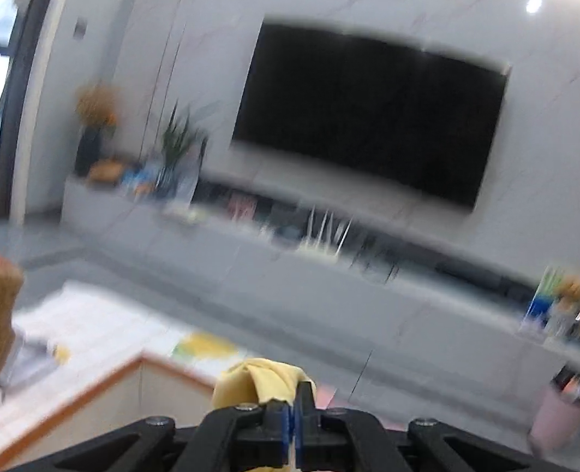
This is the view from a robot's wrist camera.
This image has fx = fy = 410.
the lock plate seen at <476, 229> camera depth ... Can't see any lock plate.
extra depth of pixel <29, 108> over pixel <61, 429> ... 172 centimeters.
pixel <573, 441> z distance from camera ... 123 centimeters.
